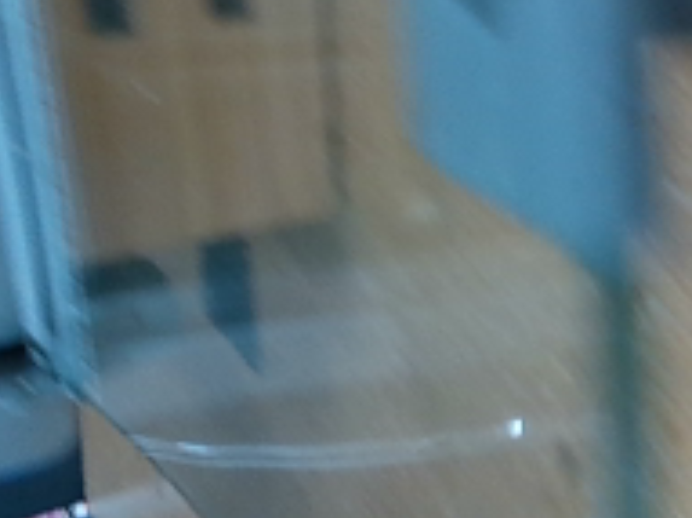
Operator: Is the camera closer to the spot at (672, 190) than to the spot at (139, 512)? Reply YES or NO.
Robot: YES
Operator: The spot at (385, 469) closer than the spot at (114, 237)? Reply YES or NO.
Robot: NO
Operator: Estimate the distance between the camera and the spot at (668, 505).
Robot: About 163 mm
